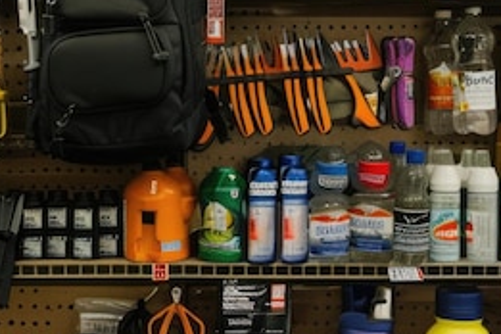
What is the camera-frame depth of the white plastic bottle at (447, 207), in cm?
220.9
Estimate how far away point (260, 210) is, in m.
2.193
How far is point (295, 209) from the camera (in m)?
2.189
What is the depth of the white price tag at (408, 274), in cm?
215.0
